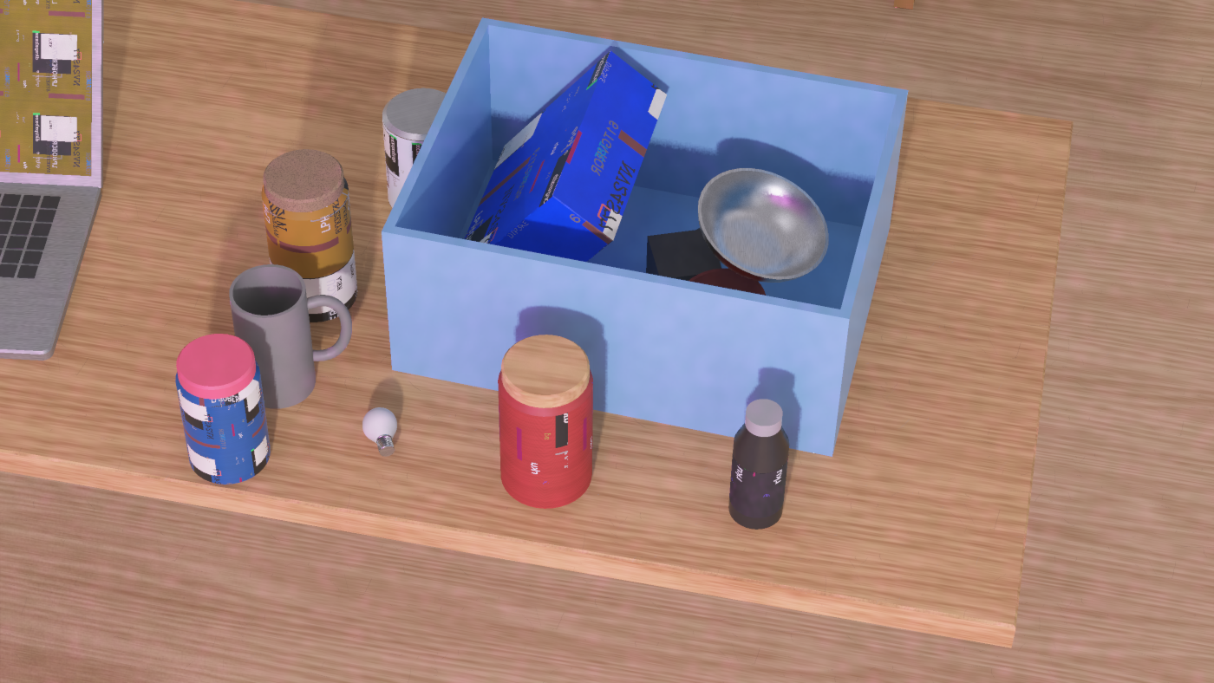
In this image, the depth of the jar at 545,421 is roughly 1.91 m.
The box at 572,166 lies at roughly 2.04 m from the camera.
The range from the camera to the spot at pixel 261,364 is 2.03 m.
The spot at pixel 590,477 has a depth from the camera of 2.01 m.
As the crow flies, the jar at 545,421 to the bowl at 762,225 is 0.34 m.
Along the camera's viewing axis, the bowl at 762,225 is 2.14 m out.
The distance separating the box at 572,166 and the spot at pixel 960,238 is roughly 0.42 m.
Going straight from the spot at pixel 574,373 to the spot at pixel 507,215 covers 0.23 m.
